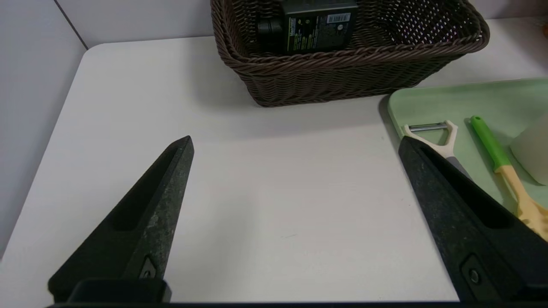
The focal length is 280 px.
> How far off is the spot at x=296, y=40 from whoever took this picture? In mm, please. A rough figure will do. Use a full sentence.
The range from the camera to the spot at x=296, y=40 is 383 millimeters.
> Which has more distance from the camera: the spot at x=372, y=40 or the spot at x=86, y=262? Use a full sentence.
Checking the spot at x=86, y=262 against the spot at x=372, y=40, the farther from the camera turns out to be the spot at x=372, y=40.
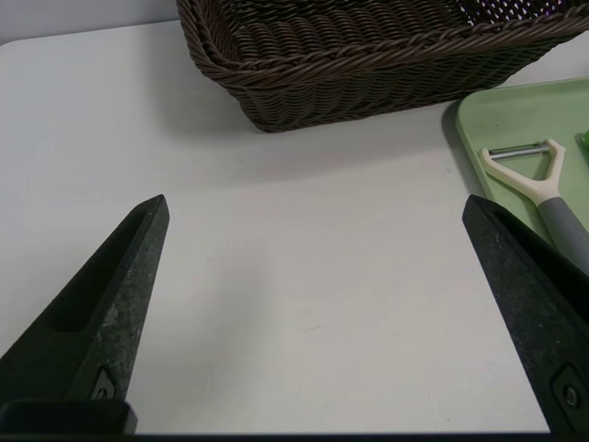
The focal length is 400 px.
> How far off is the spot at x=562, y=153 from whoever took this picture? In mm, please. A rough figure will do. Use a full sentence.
The range from the camera to the spot at x=562, y=153 is 317 millimeters.
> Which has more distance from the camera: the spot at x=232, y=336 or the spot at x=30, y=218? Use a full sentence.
Checking the spot at x=30, y=218 against the spot at x=232, y=336, the farther from the camera turns out to be the spot at x=30, y=218.
